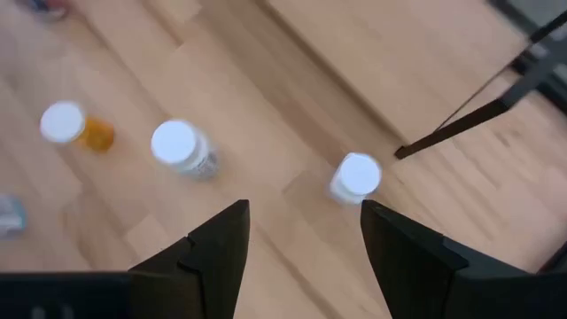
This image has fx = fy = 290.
If the small white-capped bottle at (x=182, y=149) were pushed sideways toward the image's nearest edge, would it go left or right?
=> left
If this photo were flipped left to right, would the small white-capped bottle at (x=182, y=149) appear to the right or left of the white cap at (x=62, y=125)?
=> left
Say the white cap at (x=62, y=125) is blown leftward. Does it drift toward the middle or the edge of the image?
=> the edge
